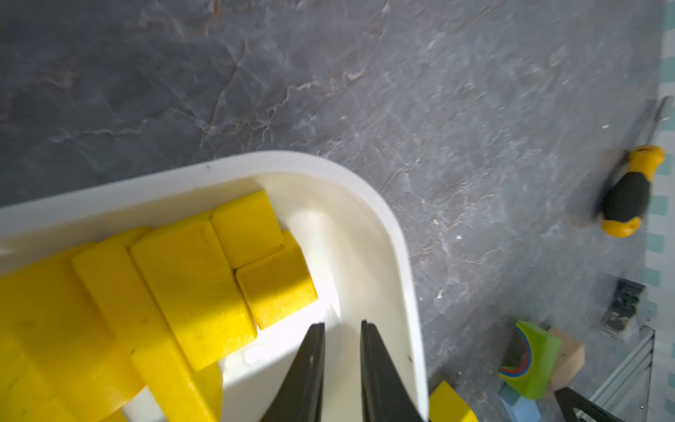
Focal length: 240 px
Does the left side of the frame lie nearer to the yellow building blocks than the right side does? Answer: yes
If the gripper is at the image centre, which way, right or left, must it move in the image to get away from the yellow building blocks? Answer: right
